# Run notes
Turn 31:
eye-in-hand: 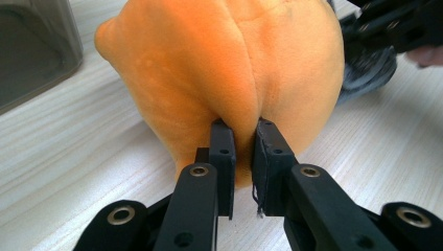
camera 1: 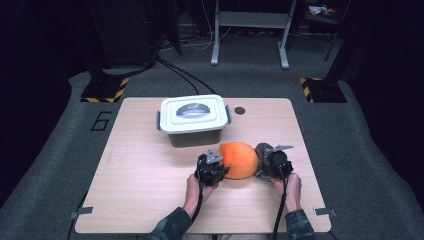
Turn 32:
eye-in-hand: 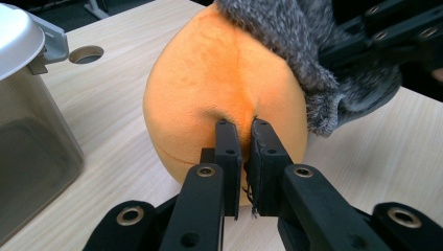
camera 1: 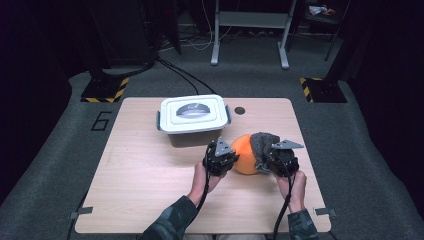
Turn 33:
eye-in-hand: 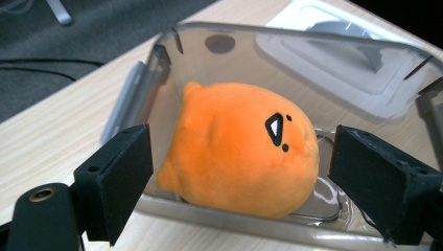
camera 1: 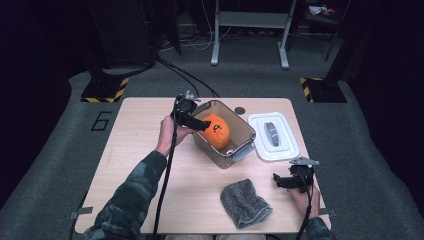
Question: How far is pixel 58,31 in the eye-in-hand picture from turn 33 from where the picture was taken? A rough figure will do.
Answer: 132 cm.

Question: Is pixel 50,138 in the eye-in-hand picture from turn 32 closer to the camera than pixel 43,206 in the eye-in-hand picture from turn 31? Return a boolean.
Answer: False

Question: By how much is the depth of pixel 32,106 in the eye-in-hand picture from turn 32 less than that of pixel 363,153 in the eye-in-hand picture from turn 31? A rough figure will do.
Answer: 5 cm.

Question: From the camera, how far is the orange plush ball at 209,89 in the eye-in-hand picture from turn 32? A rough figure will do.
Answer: 10 cm.

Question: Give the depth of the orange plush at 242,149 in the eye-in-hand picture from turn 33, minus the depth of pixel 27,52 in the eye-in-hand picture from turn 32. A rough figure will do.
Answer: 5 cm.

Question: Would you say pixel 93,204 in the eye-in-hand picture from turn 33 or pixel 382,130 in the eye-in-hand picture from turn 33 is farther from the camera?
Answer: Pixel 382,130 in the eye-in-hand picture from turn 33.

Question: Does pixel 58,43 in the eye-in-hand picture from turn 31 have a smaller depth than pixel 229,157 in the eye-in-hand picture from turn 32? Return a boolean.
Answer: False

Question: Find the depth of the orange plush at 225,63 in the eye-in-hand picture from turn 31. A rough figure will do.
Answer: 8 cm.

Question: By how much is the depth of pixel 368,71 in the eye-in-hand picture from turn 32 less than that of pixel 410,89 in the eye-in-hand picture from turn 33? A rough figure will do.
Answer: 6 cm.

